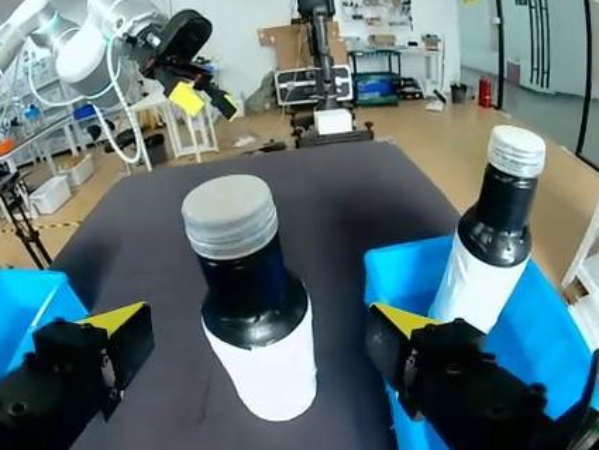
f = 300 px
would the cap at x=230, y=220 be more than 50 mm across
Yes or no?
No
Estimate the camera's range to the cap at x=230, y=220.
0.114 m
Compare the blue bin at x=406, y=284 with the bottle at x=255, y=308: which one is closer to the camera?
The bottle
